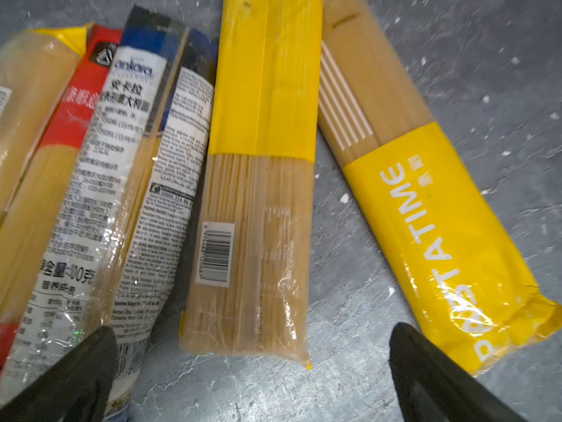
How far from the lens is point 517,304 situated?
203 millimetres

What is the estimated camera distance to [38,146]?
0.595 feet

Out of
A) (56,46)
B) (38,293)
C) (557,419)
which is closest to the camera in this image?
(38,293)

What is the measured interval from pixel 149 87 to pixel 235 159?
7.6 centimetres

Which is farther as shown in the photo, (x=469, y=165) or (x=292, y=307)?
(x=469, y=165)

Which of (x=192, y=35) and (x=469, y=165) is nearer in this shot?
(x=192, y=35)

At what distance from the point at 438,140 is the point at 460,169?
25mm

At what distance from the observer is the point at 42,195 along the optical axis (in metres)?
0.174

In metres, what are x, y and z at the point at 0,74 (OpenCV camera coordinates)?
(-0.199, -0.089, 0.171)

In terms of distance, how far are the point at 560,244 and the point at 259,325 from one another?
0.796 feet

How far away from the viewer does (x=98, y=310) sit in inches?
6.33

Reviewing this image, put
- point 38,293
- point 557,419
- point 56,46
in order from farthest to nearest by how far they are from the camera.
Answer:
1. point 557,419
2. point 56,46
3. point 38,293

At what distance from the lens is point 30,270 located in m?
0.165

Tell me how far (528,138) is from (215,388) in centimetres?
31.3

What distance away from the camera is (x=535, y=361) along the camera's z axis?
0.227 metres

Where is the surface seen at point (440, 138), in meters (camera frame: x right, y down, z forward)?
(0.117, -0.051, 0.215)

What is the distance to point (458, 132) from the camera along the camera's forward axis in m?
0.249

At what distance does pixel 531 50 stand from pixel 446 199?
187 millimetres

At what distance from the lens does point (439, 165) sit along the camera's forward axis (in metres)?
0.209

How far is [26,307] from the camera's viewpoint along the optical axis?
15.4 cm

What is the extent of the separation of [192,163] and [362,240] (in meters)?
0.141

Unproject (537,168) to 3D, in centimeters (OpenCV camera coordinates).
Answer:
(21.1, -3.5, 25.2)
